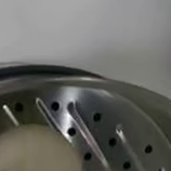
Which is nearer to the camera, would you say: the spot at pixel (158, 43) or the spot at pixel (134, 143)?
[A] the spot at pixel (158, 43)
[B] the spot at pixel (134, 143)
[B]

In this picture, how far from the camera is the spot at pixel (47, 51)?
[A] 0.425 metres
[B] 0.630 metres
[A]

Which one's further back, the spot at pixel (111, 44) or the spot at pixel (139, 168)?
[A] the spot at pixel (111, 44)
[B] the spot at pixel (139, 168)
[A]

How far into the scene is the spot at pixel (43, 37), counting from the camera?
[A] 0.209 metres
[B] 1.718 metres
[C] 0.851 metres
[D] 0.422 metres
[D]

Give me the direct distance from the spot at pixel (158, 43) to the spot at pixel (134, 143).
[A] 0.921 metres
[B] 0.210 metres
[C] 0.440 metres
[B]

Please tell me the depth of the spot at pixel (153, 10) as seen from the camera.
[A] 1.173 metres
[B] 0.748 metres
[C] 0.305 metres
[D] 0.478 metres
[D]

